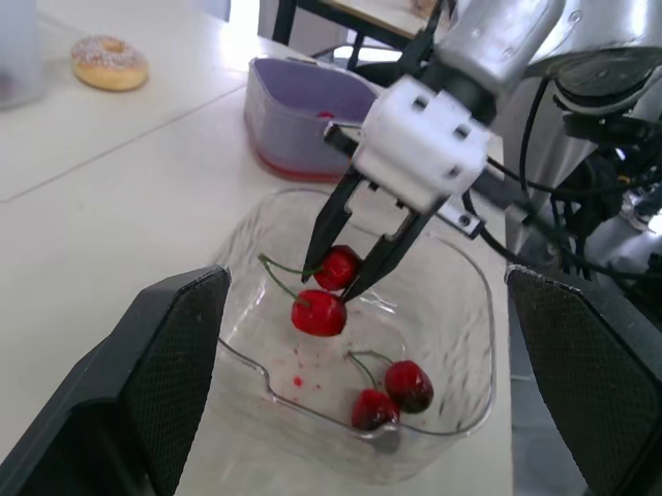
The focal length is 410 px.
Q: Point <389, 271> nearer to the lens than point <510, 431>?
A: yes
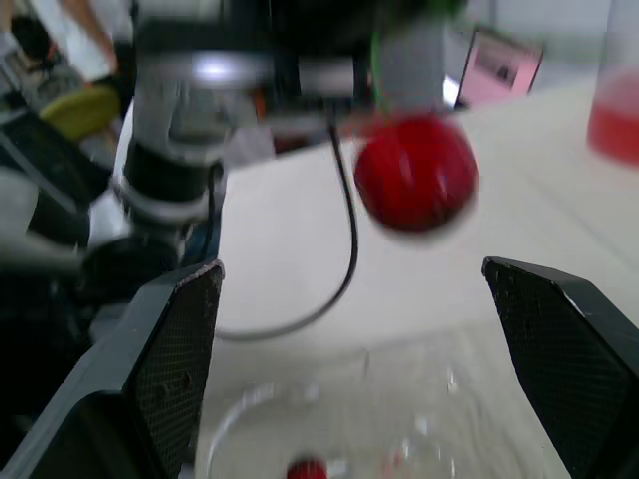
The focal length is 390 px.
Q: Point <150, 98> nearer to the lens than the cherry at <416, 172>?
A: no
